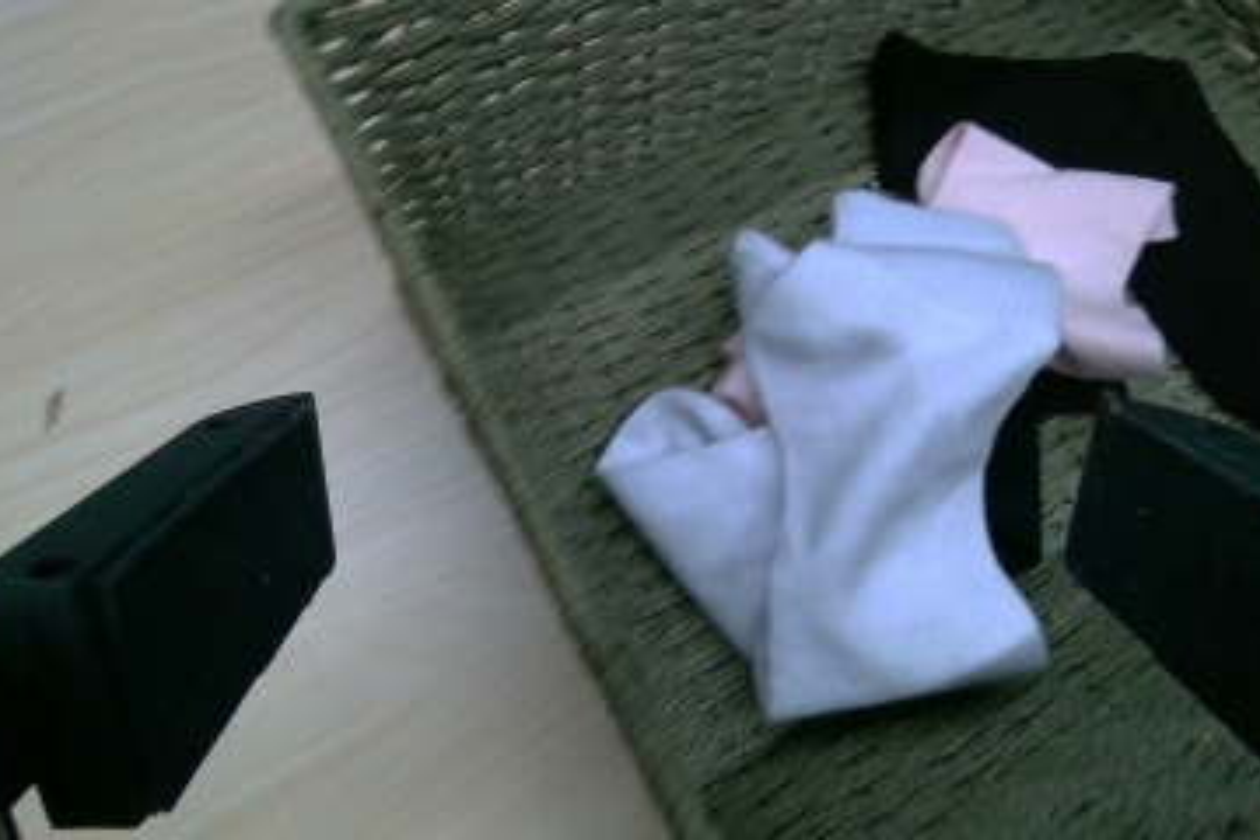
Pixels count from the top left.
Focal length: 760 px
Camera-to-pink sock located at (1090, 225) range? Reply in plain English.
The pink sock located at (1090, 225) lies at roughly 28.5 cm from the camera.

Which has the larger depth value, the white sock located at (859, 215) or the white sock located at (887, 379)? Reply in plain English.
Measured from the camera, the farther of the white sock located at (859, 215) and the white sock located at (887, 379) is the white sock located at (859, 215).

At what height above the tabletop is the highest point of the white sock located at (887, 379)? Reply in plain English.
The top of the white sock located at (887, 379) is 7.2 cm above the tabletop.

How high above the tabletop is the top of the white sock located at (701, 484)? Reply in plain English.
The top of the white sock located at (701, 484) is 3.6 cm above the tabletop.

